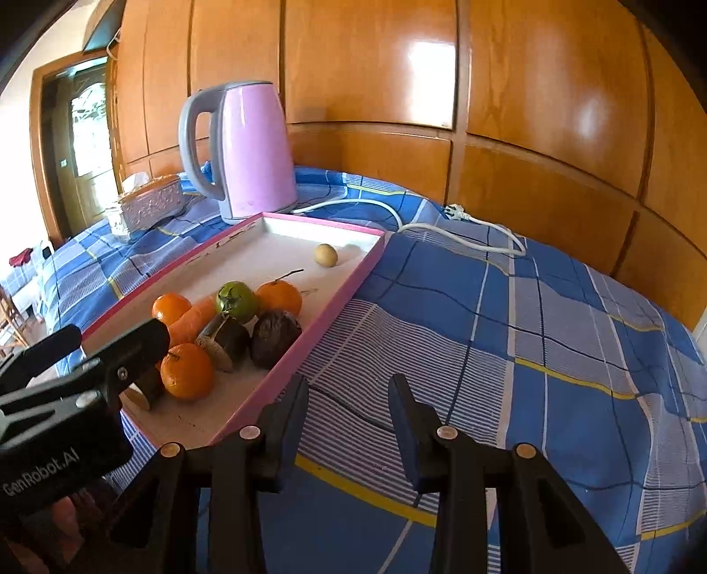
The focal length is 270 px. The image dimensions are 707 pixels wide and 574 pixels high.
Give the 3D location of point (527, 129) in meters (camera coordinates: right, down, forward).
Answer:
(0.304, -0.302, 0.307)

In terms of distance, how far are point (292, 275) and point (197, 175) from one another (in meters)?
0.230

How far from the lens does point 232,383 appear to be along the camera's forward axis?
0.565 ft

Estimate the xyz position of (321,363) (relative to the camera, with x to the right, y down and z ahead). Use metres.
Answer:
(-0.019, 0.040, 0.196)

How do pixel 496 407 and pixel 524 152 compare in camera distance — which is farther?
pixel 524 152

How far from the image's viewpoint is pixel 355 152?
0.484 m

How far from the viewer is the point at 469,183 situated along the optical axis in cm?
42.4

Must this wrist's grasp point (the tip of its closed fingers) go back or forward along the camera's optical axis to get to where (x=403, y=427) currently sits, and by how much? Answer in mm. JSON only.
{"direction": "back", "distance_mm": 43}

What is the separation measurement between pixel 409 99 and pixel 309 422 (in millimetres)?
515

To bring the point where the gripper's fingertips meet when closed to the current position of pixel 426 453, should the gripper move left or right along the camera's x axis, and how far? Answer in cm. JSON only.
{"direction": "right", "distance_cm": 2.2}

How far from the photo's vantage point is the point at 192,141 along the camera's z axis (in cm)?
28.4

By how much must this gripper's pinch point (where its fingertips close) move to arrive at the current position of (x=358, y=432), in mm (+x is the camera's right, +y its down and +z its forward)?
(5, 39, 24)

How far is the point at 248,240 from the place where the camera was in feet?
1.140

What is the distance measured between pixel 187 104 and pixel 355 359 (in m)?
0.402

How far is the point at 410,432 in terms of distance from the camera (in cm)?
7.9

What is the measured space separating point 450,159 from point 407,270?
281 millimetres

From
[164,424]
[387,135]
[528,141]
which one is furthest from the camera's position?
[387,135]

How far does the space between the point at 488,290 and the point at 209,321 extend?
0.283 metres

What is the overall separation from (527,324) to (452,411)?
0.483 feet

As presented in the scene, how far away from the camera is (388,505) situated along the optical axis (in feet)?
0.381

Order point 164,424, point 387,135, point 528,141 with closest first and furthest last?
1. point 164,424
2. point 528,141
3. point 387,135

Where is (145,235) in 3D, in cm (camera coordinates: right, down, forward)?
(-40.6, -14.6, 42.0)

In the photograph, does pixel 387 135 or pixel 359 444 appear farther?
pixel 387 135

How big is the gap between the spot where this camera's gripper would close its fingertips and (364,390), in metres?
0.054

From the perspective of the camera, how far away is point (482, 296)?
0.273m

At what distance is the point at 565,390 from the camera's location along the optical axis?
173 millimetres
